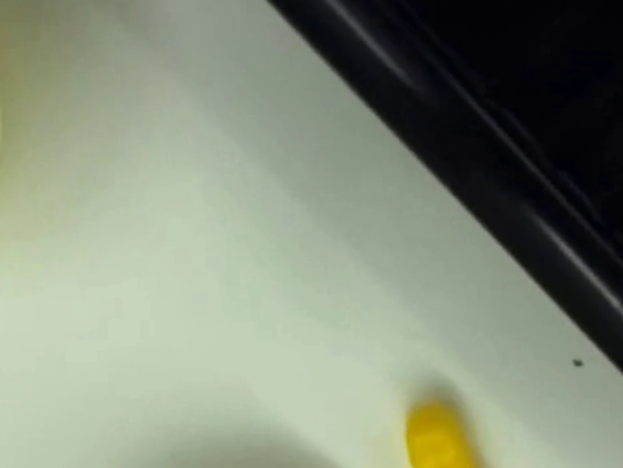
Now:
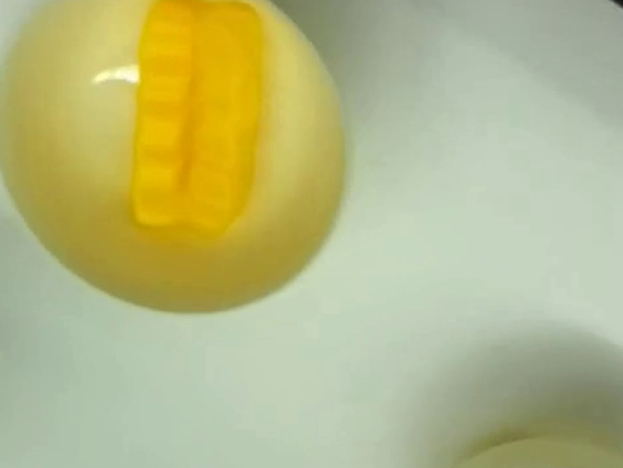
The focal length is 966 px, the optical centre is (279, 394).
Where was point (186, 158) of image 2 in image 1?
out of view
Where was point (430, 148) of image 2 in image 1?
[122, 200]
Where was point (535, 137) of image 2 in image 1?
[237, 213]
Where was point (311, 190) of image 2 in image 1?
out of view
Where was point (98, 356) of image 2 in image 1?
out of view
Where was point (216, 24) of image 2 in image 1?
out of view
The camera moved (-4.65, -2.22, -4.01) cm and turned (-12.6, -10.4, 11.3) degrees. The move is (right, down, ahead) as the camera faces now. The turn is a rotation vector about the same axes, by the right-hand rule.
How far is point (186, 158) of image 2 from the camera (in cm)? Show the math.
Same point in image 1: out of view, so can't triangulate
Depth ≈ 23.8 cm
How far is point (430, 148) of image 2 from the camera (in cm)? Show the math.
Same point in image 1: (122, 200)
Lens distortion: small
With the camera's turn undone = (122, 200) rotated by (12.6, 10.4, -11.3) degrees = (235, -9)
Disparity in x = 235 - 430 = -195 px
Pixels from centre = 235 - 279 = -44 px
Depth = (focal length · move right - pixels from centre · move ahead) / disparity = (966 · (-4.65) - (-44) · (-4.01)) / (-195) = (-4491.9 - 176.44) / (-195) = -4668.34 / (-195) = 23.9 cm
